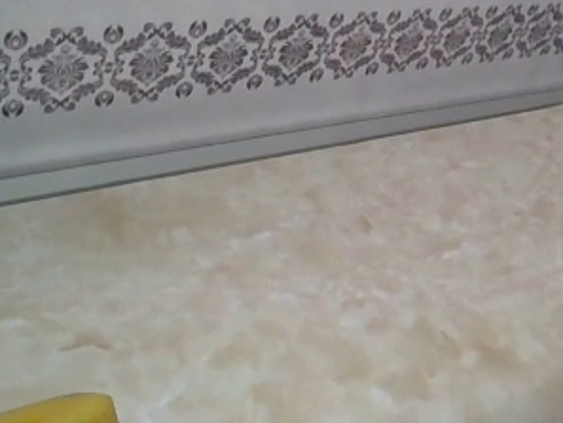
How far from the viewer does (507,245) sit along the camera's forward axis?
24.22 inches

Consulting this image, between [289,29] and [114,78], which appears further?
[289,29]

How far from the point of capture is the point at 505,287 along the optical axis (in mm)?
582

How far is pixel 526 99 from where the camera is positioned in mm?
793

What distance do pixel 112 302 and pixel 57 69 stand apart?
156 mm

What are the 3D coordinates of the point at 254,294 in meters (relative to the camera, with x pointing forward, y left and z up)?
(0.518, 0.016, -0.056)

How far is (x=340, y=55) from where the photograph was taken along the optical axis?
623 mm

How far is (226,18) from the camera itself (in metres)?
0.536

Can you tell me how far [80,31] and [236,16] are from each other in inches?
4.29

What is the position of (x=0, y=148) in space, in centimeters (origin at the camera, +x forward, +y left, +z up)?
(53.2, 18.7, 4.3)

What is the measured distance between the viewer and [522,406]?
51.2 cm

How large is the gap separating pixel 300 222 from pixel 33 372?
214mm

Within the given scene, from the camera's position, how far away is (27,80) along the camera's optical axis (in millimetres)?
501

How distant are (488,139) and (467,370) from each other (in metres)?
0.271

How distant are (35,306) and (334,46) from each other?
30.3 cm

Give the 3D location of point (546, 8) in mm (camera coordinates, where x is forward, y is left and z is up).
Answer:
(713, -267, 204)

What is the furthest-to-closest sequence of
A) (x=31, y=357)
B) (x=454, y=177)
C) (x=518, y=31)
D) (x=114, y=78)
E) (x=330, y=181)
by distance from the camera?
(x=518, y=31) → (x=454, y=177) → (x=330, y=181) → (x=114, y=78) → (x=31, y=357)

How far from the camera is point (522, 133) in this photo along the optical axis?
2.398ft

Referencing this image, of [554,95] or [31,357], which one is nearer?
[31,357]

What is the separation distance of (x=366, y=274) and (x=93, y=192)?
0.662 ft

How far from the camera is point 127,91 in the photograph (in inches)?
21.50

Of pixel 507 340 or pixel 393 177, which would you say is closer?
pixel 507 340

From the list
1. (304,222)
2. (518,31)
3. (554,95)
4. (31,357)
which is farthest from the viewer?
(554,95)
